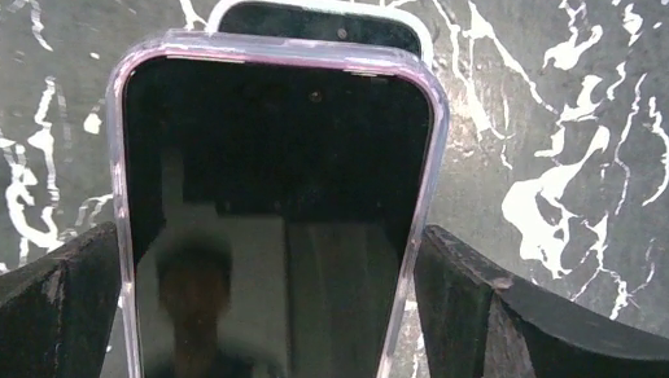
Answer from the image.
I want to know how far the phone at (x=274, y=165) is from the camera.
About 131 mm.
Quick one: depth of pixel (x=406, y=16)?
About 208 mm.
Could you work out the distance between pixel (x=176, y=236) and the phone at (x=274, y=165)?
About 31 mm.
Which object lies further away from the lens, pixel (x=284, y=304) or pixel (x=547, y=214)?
Pixel (x=547, y=214).
